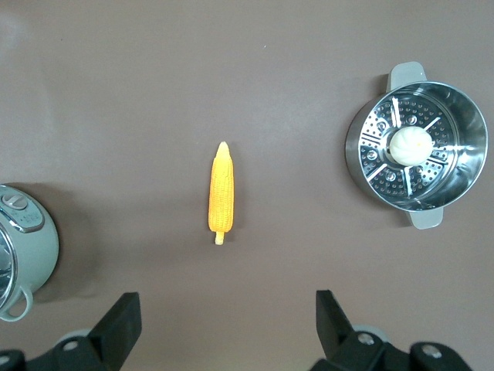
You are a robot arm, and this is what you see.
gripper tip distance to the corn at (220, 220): 43.1 cm
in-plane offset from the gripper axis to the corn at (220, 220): 4.2 cm left and 5.7 cm down
